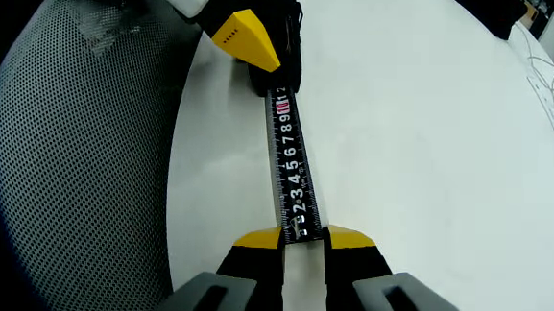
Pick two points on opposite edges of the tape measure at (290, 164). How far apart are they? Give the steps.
Physical size ≈ 2.4 cm
Endpoints: (272, 168), (307, 161)
Apparent size = √((307 − 272)² + (168 − 161)²) = 36 px
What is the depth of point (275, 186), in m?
0.139
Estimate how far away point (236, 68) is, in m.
0.202
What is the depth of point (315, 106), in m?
0.174
